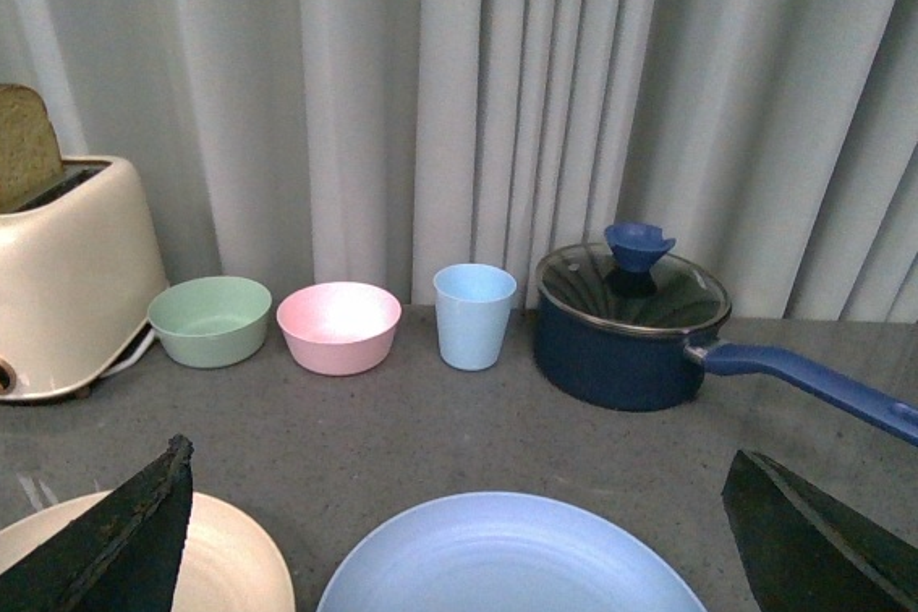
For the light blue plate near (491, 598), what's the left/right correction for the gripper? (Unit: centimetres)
right 4.7
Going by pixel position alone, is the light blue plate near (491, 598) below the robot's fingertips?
yes
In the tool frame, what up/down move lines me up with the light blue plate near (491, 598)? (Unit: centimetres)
down 27.3
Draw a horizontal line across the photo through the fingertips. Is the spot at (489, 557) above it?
no
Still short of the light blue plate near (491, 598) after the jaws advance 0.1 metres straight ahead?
yes
